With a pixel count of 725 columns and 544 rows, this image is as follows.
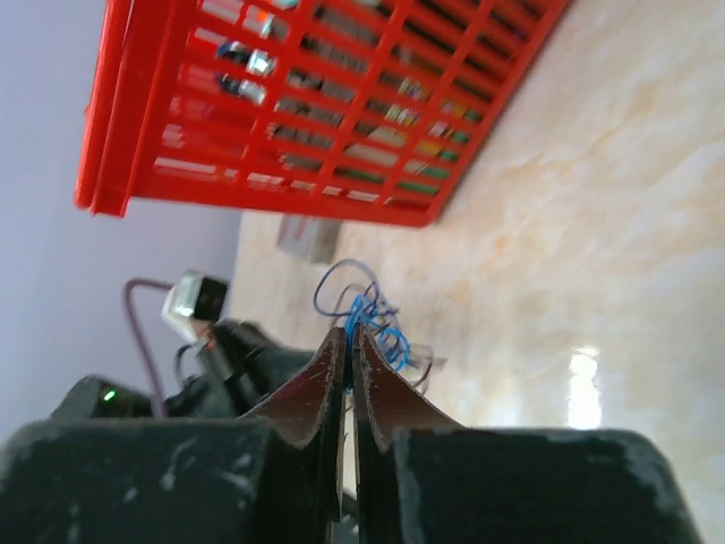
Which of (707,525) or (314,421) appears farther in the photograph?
(707,525)

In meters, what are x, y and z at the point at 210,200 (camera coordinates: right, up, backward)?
(-0.086, 0.043, -0.250)

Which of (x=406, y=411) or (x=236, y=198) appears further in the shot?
(x=236, y=198)

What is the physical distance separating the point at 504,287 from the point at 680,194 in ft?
0.36

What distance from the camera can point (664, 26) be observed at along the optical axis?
231 mm

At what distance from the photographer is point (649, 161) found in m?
0.23

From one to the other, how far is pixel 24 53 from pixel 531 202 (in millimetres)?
807

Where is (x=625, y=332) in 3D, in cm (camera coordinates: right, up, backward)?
(13.3, -2.9, -22.3)

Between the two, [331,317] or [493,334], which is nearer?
[493,334]

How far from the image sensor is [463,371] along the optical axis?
309 mm

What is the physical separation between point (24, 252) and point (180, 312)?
18.08 inches

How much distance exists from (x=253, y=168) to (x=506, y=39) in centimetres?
17.3

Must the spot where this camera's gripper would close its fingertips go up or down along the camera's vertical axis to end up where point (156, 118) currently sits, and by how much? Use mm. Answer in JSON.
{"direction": "up", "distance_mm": 93}

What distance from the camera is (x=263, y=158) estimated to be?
0.25 meters

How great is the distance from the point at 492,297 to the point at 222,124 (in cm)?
19.7

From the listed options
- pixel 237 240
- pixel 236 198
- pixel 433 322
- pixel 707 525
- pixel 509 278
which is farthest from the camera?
pixel 237 240

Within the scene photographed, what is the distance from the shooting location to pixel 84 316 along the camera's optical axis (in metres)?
0.70

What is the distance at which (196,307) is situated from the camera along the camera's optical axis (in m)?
0.39

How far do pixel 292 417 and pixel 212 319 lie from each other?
35.6 cm

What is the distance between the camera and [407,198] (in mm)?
318

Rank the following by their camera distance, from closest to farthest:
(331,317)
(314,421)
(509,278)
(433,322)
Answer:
(314,421) → (509,278) → (433,322) → (331,317)

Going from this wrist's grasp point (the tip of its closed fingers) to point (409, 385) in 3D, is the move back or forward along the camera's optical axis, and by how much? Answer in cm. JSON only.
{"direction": "back", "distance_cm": 5.4}

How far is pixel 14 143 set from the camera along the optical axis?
669 millimetres

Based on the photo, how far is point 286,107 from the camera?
239 millimetres

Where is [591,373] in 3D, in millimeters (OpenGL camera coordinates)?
(122, -52, -234)

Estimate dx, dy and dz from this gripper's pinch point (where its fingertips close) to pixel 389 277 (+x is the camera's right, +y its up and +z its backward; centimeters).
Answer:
(2.8, 1.9, -25.0)

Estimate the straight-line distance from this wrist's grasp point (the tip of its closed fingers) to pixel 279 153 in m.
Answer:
0.15
